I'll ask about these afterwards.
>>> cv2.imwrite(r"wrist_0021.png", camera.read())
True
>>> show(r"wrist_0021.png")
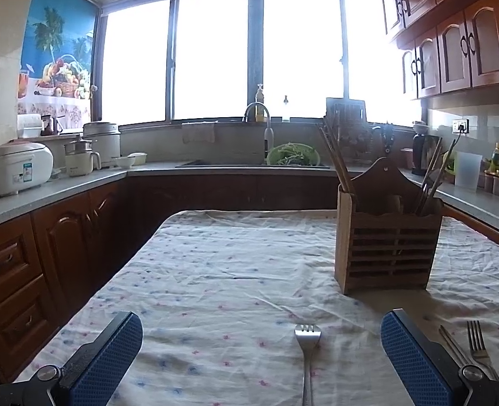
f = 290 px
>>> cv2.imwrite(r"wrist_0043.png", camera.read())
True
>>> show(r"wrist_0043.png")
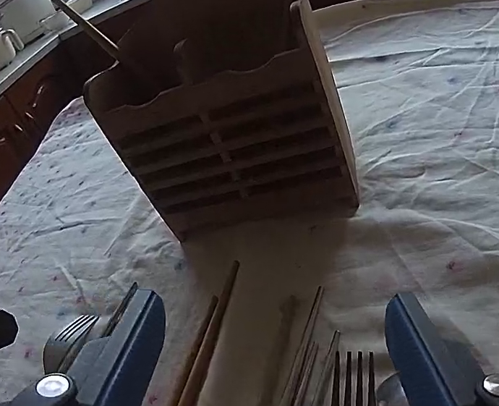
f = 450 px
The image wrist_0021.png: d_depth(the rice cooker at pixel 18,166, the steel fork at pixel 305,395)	71.8 centimeters
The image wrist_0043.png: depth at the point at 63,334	29.1 centimeters
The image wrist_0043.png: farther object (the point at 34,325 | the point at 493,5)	the point at 493,5
